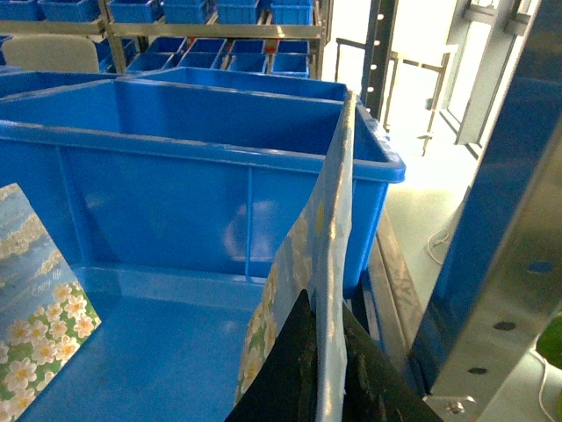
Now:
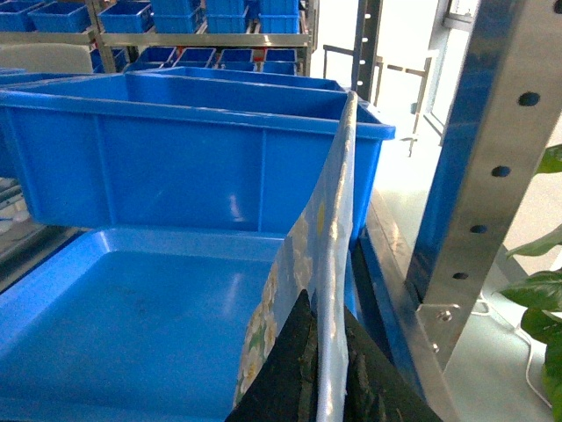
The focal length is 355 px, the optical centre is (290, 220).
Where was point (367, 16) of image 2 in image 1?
[380, 16]
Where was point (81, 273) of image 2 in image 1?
hidden
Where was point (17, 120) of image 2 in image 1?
out of view
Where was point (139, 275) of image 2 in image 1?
[107, 327]
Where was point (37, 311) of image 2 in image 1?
out of view
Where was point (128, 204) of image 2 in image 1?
[100, 241]
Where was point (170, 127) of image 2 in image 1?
[143, 161]
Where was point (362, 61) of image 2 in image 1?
[374, 66]
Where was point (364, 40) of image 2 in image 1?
[378, 42]
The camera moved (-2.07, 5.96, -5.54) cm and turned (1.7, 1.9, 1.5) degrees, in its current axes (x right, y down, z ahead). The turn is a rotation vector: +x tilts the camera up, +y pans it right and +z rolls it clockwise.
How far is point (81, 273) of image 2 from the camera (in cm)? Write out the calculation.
In image 1: hidden, so can't triangulate
Depth ≈ 38.7 cm
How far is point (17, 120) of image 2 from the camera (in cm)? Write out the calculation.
In image 1: out of view, so can't triangulate
Depth ≈ 39.1 cm
